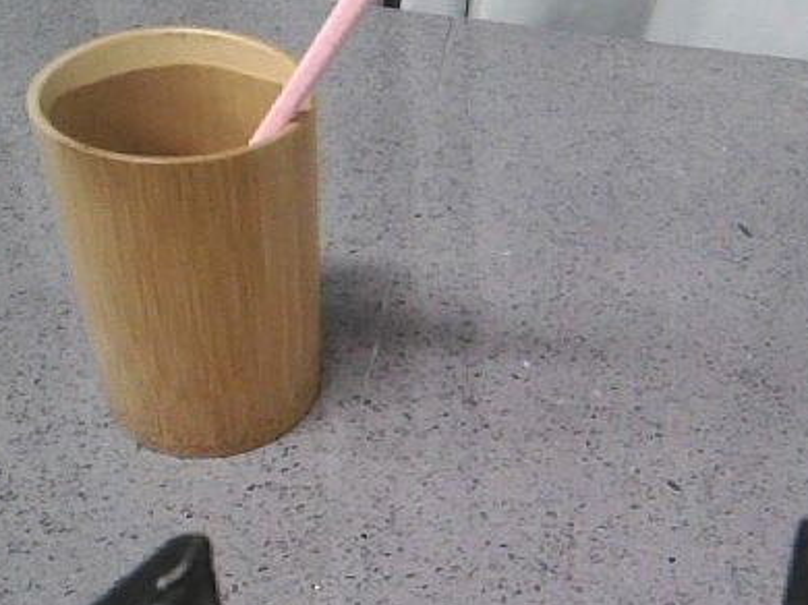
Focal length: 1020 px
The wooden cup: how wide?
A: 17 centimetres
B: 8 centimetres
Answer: B
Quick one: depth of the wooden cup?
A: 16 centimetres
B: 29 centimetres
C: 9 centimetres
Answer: B
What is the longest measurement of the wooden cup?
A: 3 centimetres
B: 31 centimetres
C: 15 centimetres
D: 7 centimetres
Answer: C
